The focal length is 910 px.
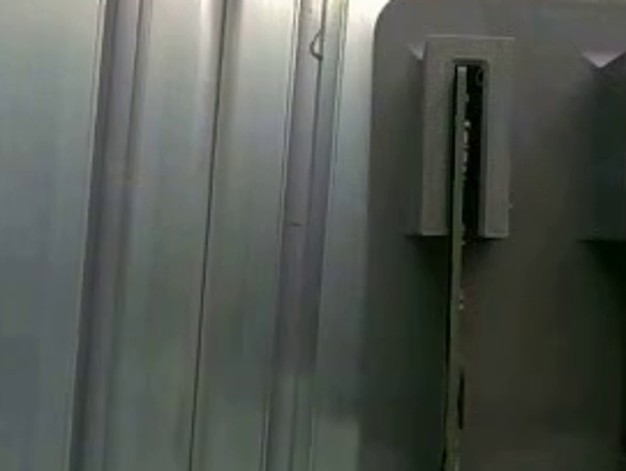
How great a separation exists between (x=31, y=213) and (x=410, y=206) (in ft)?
0.253

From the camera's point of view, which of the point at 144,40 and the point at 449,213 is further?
the point at 144,40

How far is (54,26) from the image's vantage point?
190 mm

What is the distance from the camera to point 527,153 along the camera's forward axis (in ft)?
0.582

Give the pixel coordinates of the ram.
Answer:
(456, 331)

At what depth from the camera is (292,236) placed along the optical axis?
18.7cm

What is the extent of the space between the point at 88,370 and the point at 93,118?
0.168 feet

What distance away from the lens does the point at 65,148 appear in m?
0.189

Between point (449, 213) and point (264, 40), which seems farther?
point (264, 40)

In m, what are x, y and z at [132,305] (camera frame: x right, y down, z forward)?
(-0.036, 0.014, 0.190)

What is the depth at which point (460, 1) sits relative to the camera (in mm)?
179

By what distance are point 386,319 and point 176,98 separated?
2.46 inches

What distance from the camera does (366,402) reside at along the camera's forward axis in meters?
0.182

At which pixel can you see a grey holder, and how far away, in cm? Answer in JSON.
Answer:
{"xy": [555, 423], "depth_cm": 17.7}

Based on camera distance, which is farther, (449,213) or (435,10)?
(435,10)

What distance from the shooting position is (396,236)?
0.180 m

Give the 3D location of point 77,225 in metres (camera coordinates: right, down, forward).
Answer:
(-0.047, -0.002, 0.189)

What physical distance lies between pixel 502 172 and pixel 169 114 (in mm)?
72

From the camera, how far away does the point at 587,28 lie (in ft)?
0.582
